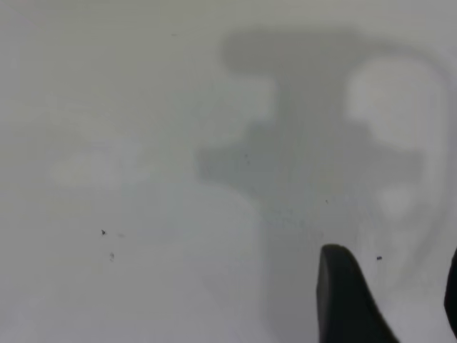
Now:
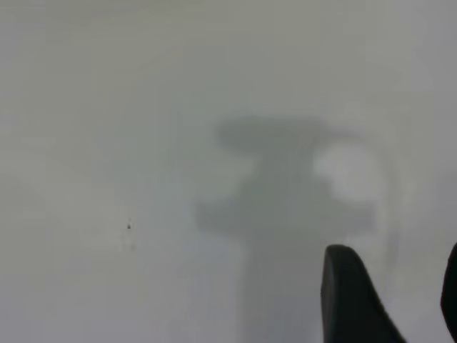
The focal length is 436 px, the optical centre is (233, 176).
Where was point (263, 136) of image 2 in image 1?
[249, 109]
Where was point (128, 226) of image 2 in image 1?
[103, 231]
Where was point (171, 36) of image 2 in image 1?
out of view
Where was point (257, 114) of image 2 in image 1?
[238, 83]
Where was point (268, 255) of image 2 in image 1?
[270, 250]
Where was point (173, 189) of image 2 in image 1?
[149, 184]
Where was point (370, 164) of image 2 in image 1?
[387, 132]
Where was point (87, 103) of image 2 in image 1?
[28, 90]
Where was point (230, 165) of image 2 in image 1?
[213, 149]
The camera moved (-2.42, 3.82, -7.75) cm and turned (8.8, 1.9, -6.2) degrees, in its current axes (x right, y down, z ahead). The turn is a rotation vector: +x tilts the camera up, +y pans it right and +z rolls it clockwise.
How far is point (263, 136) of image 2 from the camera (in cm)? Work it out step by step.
Match in image 1: (249, 109)
Lens distortion: small
Corrected for the turn = (249, 109) rotated by (-8.8, -1.9, 6.2) degrees = (238, 178)
Shift in y = 178 − 136 = 42 px
Pixels from centre = 178 − 176 = 2 px
Depth = (focal length × move down − pixels from centre × move ahead) / shift = (436 × 3.82 − 2 × (-7.75)) / 42 = (1665.52 − (-15.5)) / 42 = 1681.02 / 42 = 40.0 cm
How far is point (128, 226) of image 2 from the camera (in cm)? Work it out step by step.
Match in image 1: (103, 231)
Lens distortion: small
Corrected for the turn = (103, 231) rotated by (-8.8, -1.9, 6.2) degrees = (74, 286)
Shift in y = 286 − 226 = 60 px
Pixels from centre = 286 − 176 = 110 px
Depth = (focal length × move down − pixels from centre × move ahead) / shift = (436 × 3.82 − 110 × (-7.75)) / 60 = (1665.52 − (-852.5)) / 60 = 2518.02 / 60 = 42.0 cm
